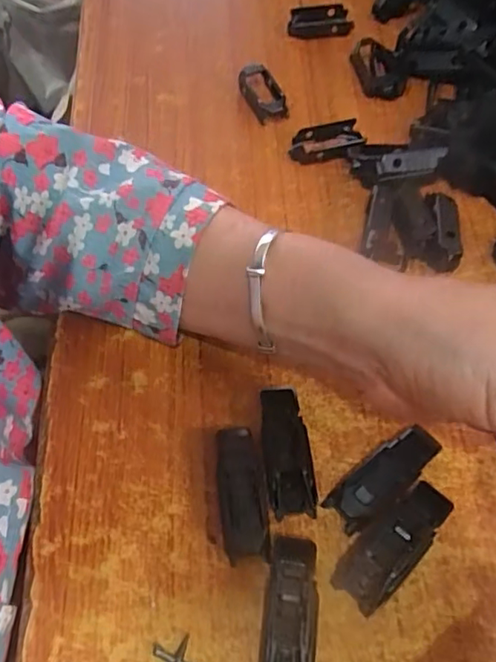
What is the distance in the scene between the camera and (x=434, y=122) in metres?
0.401

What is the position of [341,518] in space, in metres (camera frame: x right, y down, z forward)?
(0.045, 0.094, 0.283)

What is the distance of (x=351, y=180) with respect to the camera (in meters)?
0.393

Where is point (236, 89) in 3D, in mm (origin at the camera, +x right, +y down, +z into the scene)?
(-11, -177, 427)

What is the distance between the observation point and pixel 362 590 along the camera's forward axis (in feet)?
0.855

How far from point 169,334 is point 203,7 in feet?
1.095

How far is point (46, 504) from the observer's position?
27.6 centimetres

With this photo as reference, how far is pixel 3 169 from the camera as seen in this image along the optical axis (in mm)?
261

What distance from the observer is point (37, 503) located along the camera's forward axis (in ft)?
0.905

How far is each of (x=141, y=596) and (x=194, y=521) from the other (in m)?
0.043

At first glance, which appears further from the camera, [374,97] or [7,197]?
[374,97]

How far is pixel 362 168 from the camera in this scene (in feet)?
1.261

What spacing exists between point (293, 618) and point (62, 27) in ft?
2.109

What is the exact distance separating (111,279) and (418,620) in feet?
0.709

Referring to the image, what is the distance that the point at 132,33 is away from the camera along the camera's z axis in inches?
18.48

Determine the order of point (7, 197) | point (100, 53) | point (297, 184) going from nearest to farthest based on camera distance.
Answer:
point (7, 197) < point (297, 184) < point (100, 53)

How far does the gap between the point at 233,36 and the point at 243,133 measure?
10.8 cm

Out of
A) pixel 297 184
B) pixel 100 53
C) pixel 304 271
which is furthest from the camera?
pixel 100 53

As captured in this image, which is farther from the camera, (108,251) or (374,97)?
(374,97)

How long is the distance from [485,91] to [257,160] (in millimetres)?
153

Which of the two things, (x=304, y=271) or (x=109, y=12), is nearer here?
(x=304, y=271)

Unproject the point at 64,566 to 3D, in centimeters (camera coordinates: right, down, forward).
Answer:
(-9.0, 11.5, 26.2)

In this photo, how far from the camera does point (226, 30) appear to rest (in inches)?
18.41
